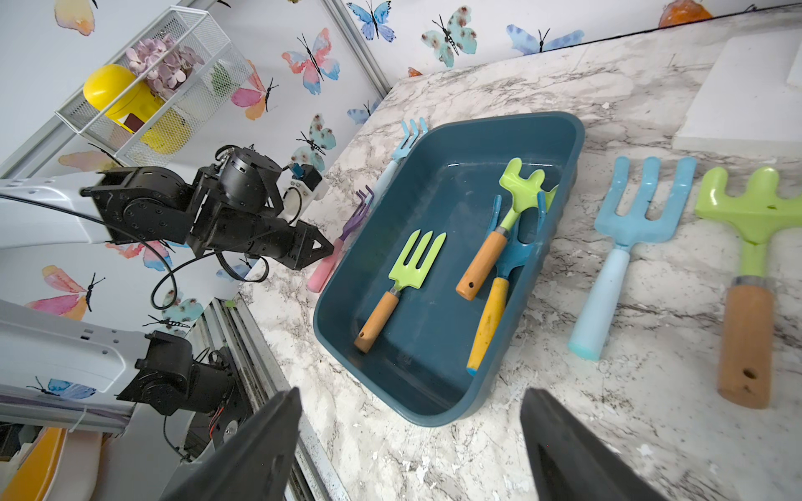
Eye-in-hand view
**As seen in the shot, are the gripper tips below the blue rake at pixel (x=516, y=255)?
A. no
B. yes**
B

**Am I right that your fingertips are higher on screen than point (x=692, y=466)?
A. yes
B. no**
A

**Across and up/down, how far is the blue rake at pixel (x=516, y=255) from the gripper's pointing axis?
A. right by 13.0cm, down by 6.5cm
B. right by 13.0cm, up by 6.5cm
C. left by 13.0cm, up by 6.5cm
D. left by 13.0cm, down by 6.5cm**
A

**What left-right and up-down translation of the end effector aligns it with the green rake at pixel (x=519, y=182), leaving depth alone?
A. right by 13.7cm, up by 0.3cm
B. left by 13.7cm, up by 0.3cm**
A

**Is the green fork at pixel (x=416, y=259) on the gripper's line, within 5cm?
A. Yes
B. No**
B

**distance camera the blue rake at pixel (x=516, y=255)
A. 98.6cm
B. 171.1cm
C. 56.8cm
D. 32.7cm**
D

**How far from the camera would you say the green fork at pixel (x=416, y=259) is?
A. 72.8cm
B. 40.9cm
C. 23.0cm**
B

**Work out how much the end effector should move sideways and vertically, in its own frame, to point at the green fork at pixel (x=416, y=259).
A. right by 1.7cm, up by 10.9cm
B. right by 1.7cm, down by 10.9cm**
B

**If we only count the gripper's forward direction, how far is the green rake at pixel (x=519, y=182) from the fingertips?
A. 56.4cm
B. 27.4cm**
B

